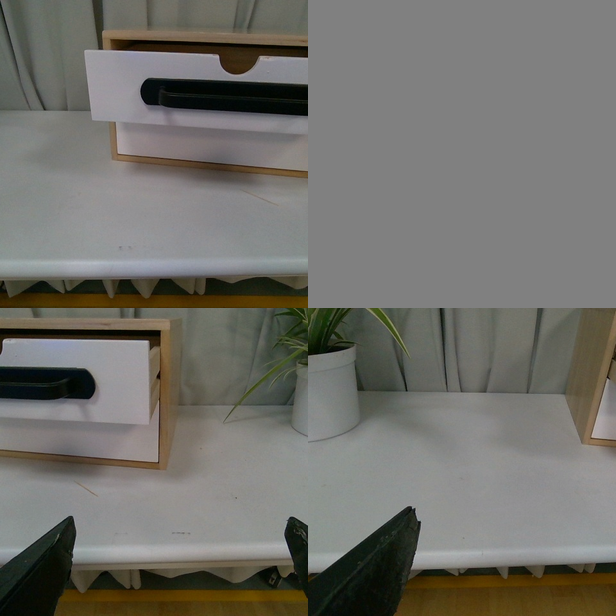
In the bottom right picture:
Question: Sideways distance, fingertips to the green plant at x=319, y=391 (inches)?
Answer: Close to 11 in to the left.

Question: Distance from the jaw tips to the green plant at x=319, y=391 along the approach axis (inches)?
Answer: 12 in in the pointing direction.

